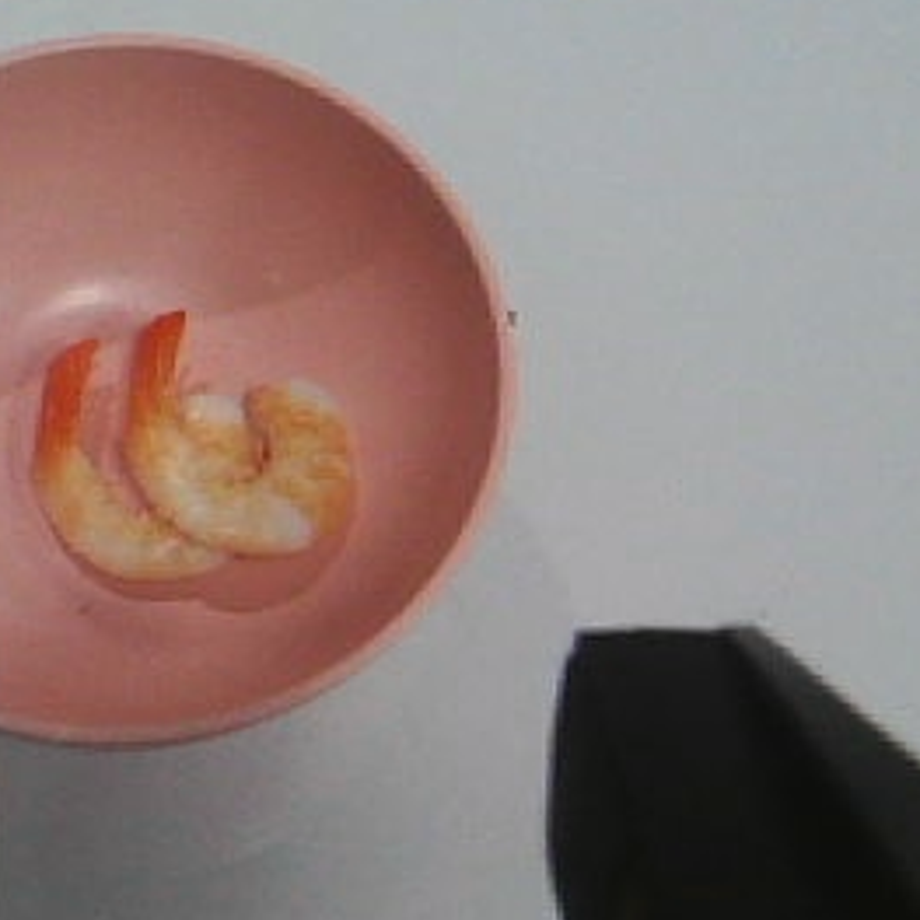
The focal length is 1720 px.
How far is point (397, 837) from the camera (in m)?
0.320
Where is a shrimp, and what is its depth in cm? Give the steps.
Location: (253, 477)
Opposite edges: (132, 394), (346, 512)
Size in the image = √((346 - 132)² + (512 - 394)²) = 244 px
True size ≈ 4.8 cm
Distance = focal length · true size / size in the image = 1720 · 4.8 / 244 = 33.8 cm
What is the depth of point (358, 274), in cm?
34.0
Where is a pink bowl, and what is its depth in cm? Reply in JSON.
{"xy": [68, 190], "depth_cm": 34.8}
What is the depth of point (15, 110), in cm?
33.4
